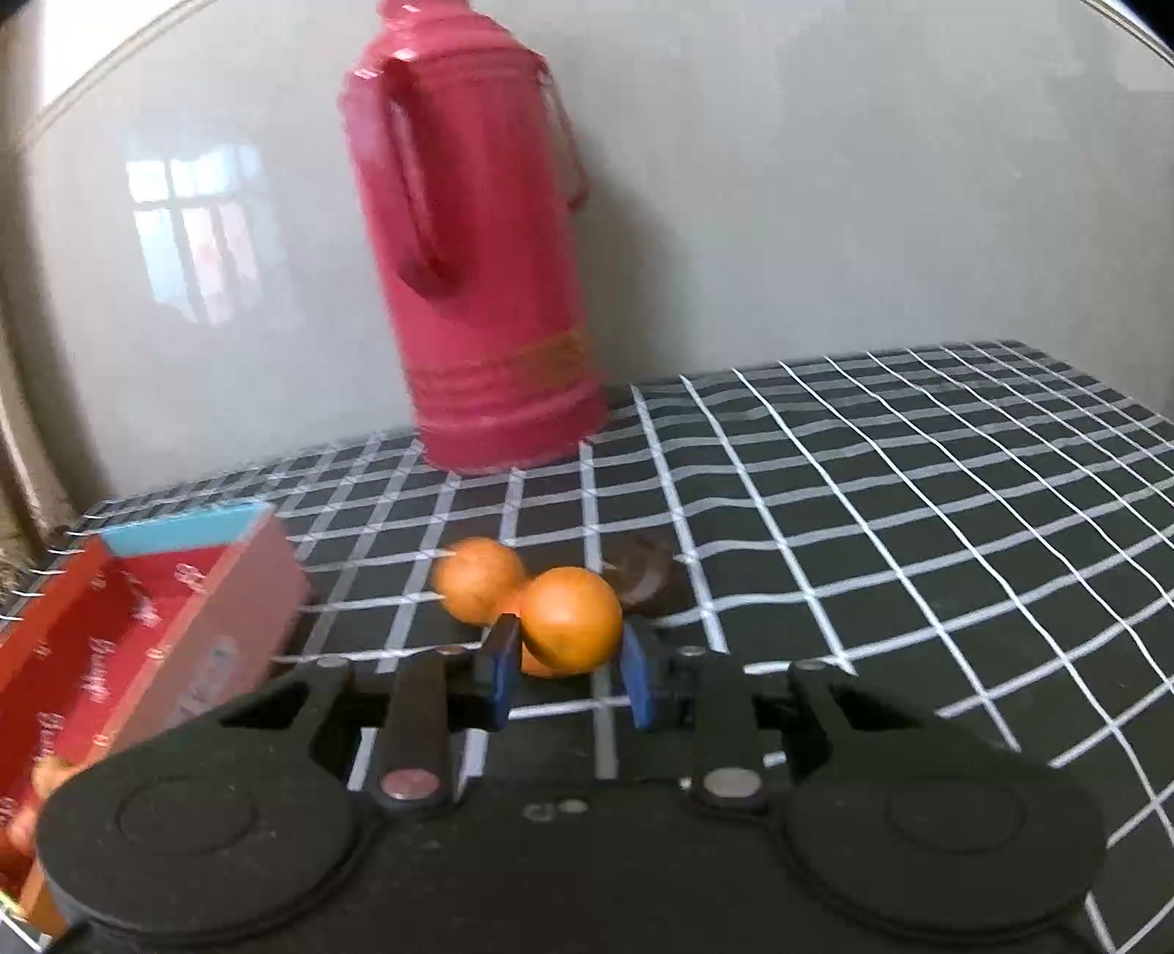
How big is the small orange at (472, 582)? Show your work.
Actual size ≈ 3.7 cm
Endpoints: (449, 612), (504, 544)
Size in the image = √((504 - 449)² + (612 - 544)²) = 87 px
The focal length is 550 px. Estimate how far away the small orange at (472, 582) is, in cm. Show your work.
Distance = focal length · actual size / size in the image = 550 · 3.7 / 87 = 23.4 cm
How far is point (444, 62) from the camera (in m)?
0.239
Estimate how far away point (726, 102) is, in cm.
37.1
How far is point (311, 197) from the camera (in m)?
0.399
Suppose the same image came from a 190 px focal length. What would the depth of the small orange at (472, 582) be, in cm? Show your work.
Distance = focal length · actual size / size in the image = 190 · 3.7 / 87 = 8.1 cm
